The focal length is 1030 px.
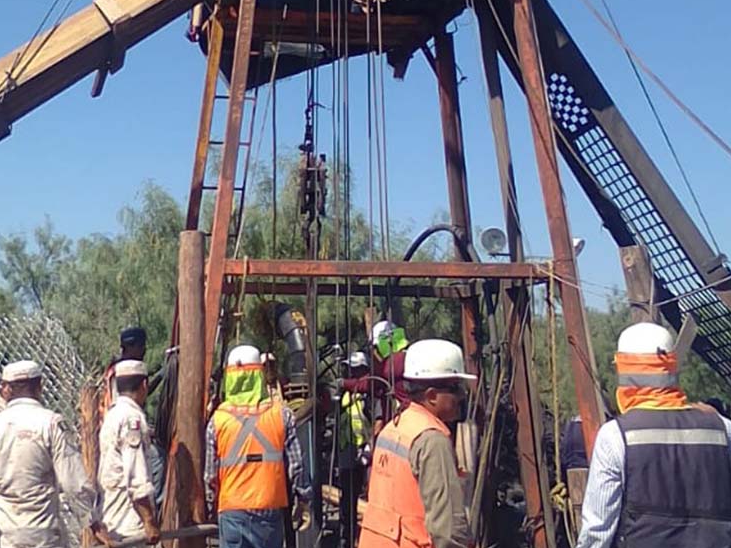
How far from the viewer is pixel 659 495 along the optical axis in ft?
13.3

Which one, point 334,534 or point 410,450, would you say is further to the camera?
point 334,534

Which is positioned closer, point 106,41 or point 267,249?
point 106,41

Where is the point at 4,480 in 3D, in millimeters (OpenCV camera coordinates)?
(-2029, 1162, 5647)

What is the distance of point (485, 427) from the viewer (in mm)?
8899

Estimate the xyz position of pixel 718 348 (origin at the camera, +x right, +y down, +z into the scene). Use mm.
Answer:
(3360, 714, 10086)

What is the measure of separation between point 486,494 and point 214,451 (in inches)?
126

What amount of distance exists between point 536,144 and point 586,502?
4832 millimetres

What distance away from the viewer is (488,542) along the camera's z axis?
30.9ft

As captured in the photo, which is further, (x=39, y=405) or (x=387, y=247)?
(x=387, y=247)

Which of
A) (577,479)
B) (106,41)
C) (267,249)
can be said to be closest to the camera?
(577,479)

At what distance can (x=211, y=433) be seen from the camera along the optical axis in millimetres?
6828

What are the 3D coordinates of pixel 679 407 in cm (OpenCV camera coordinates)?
(125, 53, 419)

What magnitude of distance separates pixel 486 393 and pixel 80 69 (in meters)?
4.64

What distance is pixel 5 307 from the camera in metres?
32.0

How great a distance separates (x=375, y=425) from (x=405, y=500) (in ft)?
14.9

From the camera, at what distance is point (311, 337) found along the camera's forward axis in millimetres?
8359

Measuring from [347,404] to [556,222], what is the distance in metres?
2.43

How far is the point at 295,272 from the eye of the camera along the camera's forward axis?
7.74 m

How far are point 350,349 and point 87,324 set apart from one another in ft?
34.6

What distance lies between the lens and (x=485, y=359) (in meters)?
11.1

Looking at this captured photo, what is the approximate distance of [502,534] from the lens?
9646 mm

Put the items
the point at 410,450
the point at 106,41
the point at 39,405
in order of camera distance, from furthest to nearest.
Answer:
the point at 106,41 > the point at 39,405 > the point at 410,450
